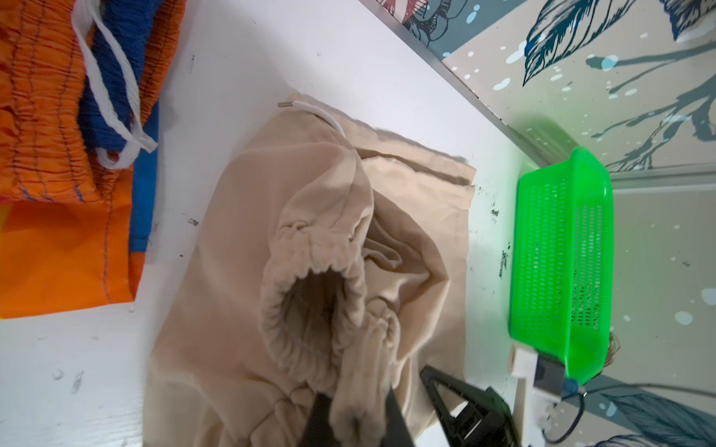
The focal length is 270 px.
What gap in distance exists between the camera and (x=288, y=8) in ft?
0.785

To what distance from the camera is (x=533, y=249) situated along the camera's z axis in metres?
0.484

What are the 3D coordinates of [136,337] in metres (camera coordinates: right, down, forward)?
(-0.150, 0.072, 0.183)

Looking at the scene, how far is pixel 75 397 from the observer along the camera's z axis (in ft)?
0.544

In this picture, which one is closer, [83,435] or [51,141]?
[51,141]

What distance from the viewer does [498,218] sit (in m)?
0.489

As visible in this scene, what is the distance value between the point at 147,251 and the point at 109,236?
0.039 metres

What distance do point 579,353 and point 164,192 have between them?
738 mm

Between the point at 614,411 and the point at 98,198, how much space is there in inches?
36.51

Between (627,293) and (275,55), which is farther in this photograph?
(627,293)

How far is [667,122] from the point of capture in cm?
46.9

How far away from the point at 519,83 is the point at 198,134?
48.3cm

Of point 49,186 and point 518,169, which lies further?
point 518,169

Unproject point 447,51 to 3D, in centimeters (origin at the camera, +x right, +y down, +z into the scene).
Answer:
(13.3, -24.1, 39.4)

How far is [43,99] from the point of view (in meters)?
0.124

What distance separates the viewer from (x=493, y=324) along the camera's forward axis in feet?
1.588

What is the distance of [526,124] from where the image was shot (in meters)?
0.541

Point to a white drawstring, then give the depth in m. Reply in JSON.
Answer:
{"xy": [108, 102], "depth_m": 0.135}
